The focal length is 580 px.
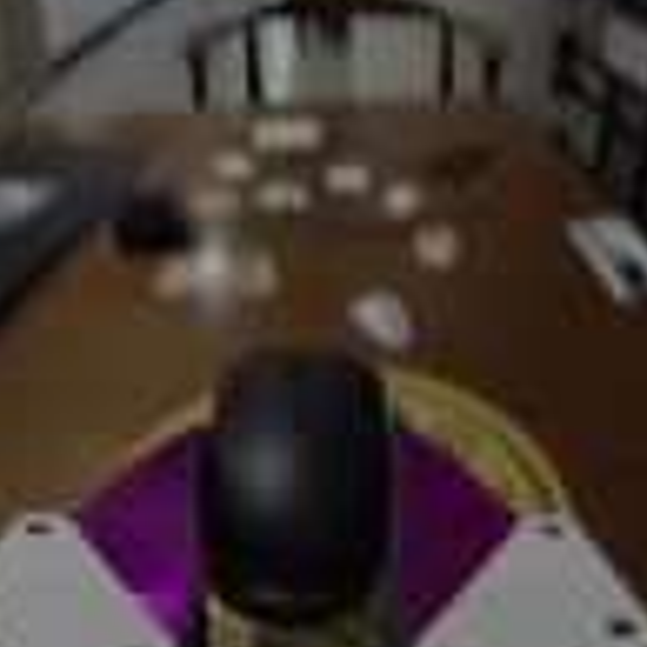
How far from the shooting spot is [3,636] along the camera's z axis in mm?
71

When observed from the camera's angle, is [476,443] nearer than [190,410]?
Yes

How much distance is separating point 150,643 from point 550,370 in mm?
300

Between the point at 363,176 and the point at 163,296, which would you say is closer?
the point at 163,296

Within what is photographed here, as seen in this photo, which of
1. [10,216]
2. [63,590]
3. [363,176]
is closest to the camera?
[63,590]

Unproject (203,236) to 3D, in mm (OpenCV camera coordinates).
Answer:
(-95, -68, 454)

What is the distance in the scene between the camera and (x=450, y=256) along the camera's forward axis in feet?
1.395

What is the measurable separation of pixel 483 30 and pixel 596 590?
3.803 feet

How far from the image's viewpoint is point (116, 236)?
42.3 centimetres

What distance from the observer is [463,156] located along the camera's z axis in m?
0.542

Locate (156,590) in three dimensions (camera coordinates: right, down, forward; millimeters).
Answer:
(-28, 47, 91)

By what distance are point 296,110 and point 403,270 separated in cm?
34.2

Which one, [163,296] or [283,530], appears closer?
[283,530]

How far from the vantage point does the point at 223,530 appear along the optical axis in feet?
0.438

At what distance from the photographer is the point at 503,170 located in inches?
20.99

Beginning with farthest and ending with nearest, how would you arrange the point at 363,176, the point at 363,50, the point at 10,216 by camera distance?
the point at 363,50 > the point at 363,176 > the point at 10,216

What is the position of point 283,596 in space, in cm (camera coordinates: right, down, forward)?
(-0.9, 6.8, 13.2)

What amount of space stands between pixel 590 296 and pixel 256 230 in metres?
0.261

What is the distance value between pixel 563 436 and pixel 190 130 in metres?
0.523

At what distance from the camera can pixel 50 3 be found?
10.346ft

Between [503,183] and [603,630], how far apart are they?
1.586 feet

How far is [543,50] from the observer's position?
1383 mm

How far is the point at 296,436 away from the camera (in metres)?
0.139
